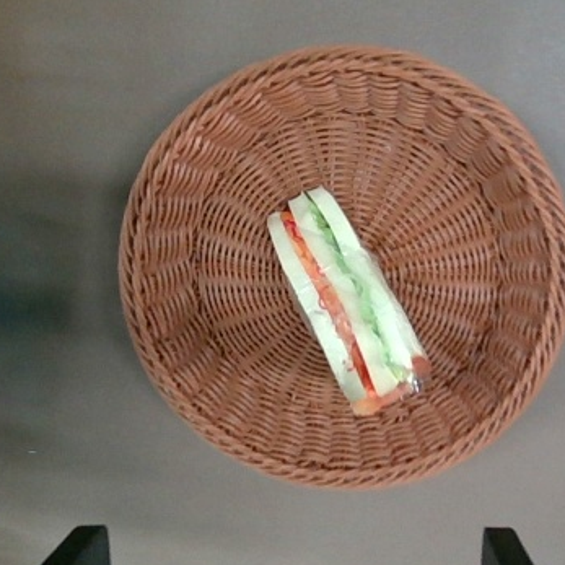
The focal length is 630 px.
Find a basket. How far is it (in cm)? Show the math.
Location: (173, 181)
Endpoints: (347, 49), (347, 487)
Size in the image = 487 - 49 = 438 px
Physical size ≈ 29.1 cm
Depth = focal length · physical size / size in the image = 630 · 29.1 / 438 = 41.9 cm
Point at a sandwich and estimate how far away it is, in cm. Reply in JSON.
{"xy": [347, 300], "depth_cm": 37.9}
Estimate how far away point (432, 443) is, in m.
0.454
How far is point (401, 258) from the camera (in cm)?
44.1
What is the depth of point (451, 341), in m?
0.461
